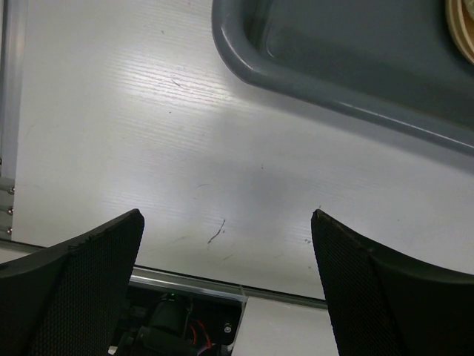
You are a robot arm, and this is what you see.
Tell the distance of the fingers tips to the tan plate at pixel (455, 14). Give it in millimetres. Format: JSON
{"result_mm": 355}
